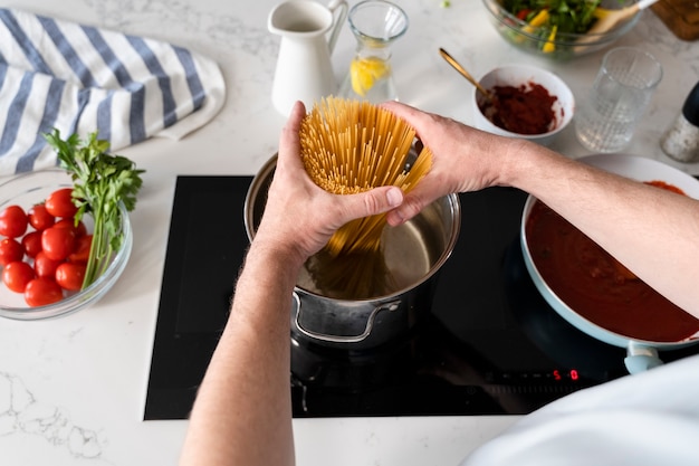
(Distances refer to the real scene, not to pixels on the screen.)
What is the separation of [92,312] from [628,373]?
0.71m

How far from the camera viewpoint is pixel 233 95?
1.06 metres

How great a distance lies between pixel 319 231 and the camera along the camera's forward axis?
645 millimetres

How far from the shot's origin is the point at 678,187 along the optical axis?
0.92m

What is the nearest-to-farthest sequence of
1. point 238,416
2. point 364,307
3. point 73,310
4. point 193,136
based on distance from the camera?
point 238,416
point 364,307
point 73,310
point 193,136

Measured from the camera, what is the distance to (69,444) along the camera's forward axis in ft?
2.42

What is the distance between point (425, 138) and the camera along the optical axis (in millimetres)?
703

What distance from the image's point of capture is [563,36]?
1.06m

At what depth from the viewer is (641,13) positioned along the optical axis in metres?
1.15

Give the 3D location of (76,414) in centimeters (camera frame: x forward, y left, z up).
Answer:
(76, 33, -22)

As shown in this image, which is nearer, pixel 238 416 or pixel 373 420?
pixel 238 416

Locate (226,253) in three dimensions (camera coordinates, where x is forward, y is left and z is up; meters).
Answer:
(0.91, 0.18, -0.03)

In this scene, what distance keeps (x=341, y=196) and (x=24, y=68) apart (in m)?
0.70

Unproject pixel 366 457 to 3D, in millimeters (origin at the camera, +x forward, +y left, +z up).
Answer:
(740, -20, -264)

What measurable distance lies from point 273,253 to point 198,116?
0.47 meters

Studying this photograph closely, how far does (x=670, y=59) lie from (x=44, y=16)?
1.12 meters

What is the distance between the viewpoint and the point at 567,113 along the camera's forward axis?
3.20 ft

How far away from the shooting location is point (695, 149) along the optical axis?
98 centimetres

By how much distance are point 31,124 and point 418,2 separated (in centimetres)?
71

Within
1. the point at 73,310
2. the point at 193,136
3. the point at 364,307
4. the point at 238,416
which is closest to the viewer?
the point at 238,416

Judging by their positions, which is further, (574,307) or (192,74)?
(192,74)

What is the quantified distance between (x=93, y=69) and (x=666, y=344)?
0.94m
